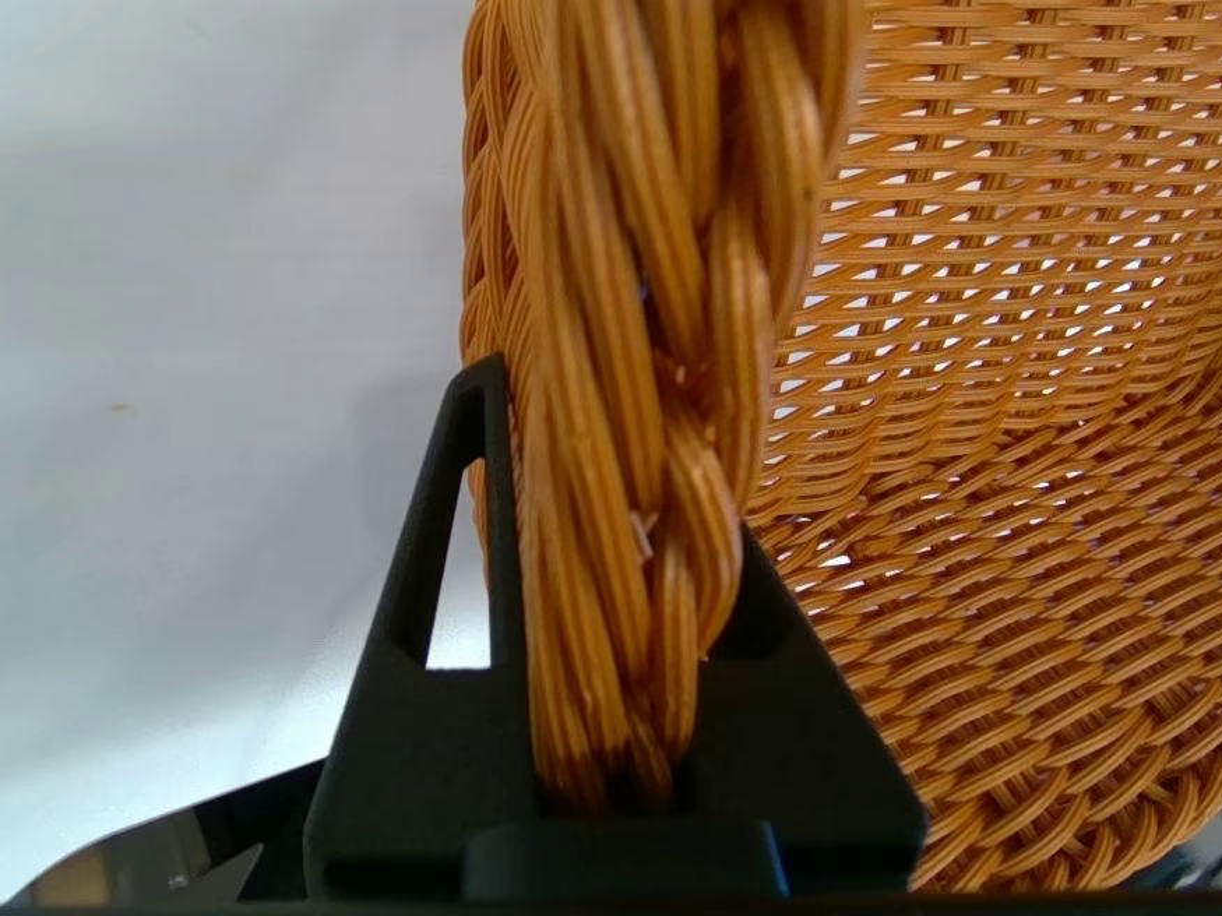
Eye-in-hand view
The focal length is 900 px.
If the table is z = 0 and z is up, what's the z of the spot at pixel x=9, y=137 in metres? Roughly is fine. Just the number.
0.00
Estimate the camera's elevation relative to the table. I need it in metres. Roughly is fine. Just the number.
0.22
